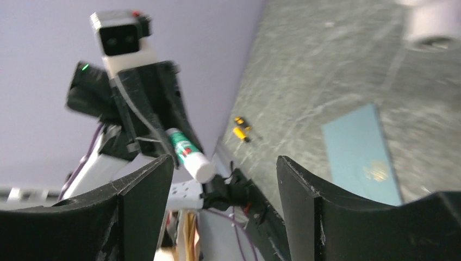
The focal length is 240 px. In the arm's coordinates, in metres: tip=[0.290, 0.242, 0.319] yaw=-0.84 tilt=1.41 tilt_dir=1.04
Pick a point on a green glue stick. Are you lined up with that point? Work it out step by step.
Green glue stick: at (200, 168)
Spot straight below the gripper: (454, 186)
Offset right in the image ≈ -0.056 m
Offset up in the image ≈ 0.003 m
Image right, in the arm's axes = (cos(yaw), sin(yaw)) = (cos(-0.84), sin(-0.84)) = (0.667, -0.745)
Image up, in the arm's axes = (-sin(yaw), cos(yaw)) = (0.745, 0.667)
Move = offset right · image right + offset up · image up = -0.056 · (0.667, -0.745) + 0.003 · (0.745, 0.667) = (-0.035, 0.044) m
Goal = tip + move = (0.290, 0.242) + (-0.035, 0.044) = (0.255, 0.286) m
Length of the move = √((-0.035)² + 0.044²) = 0.056 m
Lined up (within 0.02 m)? 0.056 ≥ 0.02, so no
